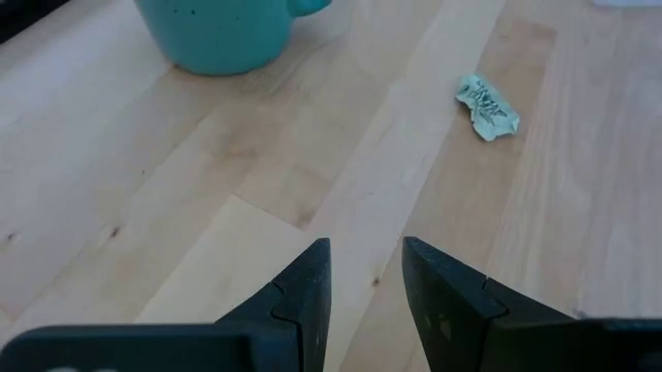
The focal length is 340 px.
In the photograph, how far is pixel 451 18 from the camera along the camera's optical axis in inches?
10.87

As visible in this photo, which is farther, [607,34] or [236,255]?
[607,34]

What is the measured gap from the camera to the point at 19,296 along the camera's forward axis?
15.6 cm

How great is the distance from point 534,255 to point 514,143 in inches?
3.00

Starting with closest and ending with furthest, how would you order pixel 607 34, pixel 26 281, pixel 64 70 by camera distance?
pixel 26 281 → pixel 64 70 → pixel 607 34

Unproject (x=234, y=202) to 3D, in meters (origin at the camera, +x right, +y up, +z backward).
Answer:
(-0.055, -0.007, -0.186)

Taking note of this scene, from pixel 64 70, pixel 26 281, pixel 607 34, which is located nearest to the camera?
pixel 26 281

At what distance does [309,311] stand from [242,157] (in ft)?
0.490

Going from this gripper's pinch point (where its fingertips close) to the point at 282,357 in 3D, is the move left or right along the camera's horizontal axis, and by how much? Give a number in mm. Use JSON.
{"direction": "left", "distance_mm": 17}

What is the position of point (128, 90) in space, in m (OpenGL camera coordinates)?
(-0.134, 0.065, -0.217)

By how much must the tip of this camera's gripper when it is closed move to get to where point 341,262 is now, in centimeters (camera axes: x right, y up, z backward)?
(-0.6, -1.9, -6.4)

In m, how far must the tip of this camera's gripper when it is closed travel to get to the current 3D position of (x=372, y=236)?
0.073

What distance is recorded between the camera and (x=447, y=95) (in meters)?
0.234

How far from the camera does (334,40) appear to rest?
0.253 metres

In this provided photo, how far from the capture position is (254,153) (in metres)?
0.201

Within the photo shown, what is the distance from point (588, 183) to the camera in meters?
0.207

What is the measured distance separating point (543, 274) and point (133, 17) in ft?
1.065

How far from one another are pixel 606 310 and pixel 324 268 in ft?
0.566

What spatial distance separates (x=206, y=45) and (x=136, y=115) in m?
0.062

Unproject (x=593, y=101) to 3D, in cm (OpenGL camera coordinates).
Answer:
(18.9, 6.3, -24.1)

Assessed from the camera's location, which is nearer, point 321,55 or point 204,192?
point 204,192

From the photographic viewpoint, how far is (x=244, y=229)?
178 mm

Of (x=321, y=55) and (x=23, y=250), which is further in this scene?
(x=321, y=55)

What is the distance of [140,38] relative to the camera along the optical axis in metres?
0.240

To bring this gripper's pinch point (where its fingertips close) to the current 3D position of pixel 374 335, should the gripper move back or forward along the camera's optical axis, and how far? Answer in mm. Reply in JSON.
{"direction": "forward", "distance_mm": 49}

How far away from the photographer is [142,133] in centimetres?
20.3

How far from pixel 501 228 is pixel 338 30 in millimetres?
186
